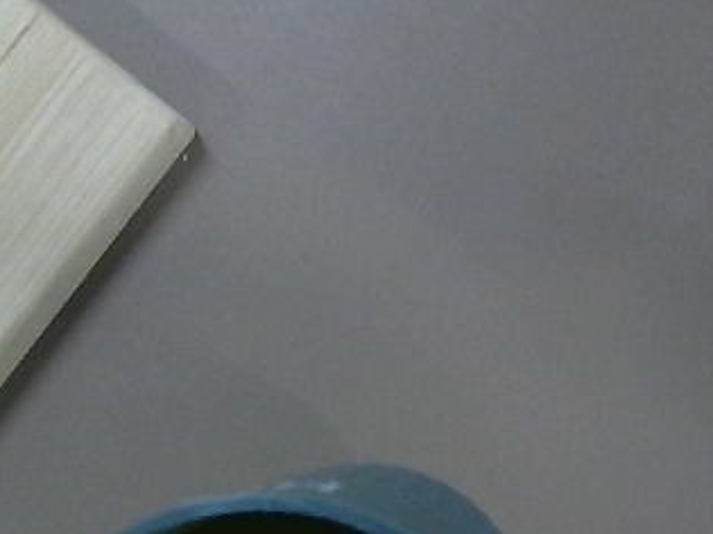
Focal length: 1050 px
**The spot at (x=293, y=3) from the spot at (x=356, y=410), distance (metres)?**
My estimate is 0.137 m.

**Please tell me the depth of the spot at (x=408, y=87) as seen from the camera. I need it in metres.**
Close to 0.342 m.

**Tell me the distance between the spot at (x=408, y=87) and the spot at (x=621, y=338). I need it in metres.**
I get 0.107 m.

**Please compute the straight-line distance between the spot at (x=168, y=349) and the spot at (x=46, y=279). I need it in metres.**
Estimated: 0.045 m.

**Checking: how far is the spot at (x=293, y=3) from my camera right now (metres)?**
0.353 m from the camera.

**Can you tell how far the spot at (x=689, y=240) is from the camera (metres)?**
Somewhere near 0.319 m.

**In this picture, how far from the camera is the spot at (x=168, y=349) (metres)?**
Looks like 0.357 m.

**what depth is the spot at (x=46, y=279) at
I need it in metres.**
0.351 m, roughly.

